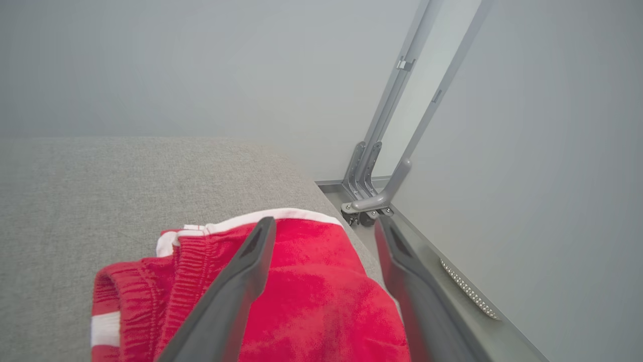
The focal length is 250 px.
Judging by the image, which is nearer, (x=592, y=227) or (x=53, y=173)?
(x=53, y=173)

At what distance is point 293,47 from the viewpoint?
54.3 cm

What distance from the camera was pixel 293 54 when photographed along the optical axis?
1.810ft

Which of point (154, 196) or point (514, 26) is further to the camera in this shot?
point (514, 26)

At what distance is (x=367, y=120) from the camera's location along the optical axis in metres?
0.766

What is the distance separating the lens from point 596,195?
377 millimetres

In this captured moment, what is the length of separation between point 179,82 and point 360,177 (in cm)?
59.1

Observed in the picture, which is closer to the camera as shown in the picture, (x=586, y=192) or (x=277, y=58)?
(x=586, y=192)

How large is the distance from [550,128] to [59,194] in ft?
2.181

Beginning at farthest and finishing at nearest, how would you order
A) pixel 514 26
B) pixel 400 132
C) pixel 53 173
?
pixel 400 132 > pixel 514 26 > pixel 53 173

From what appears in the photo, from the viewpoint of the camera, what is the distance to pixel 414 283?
7.1 cm

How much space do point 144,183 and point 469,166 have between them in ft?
1.998

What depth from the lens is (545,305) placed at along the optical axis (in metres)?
0.471

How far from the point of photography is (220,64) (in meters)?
0.511

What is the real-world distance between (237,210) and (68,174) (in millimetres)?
142

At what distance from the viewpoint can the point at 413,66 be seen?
2.222ft

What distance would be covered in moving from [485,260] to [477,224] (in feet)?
0.269

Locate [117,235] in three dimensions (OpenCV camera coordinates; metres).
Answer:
(-0.143, 0.024, 0.173)

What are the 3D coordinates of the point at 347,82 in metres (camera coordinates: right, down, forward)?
(0.072, -0.315, 0.651)

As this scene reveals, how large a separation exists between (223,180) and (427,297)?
0.758ft

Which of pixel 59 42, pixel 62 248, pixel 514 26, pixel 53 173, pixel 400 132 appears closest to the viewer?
pixel 62 248

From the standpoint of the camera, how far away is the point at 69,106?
0.454 m

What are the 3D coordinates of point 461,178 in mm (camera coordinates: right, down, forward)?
(333, -55, 580)
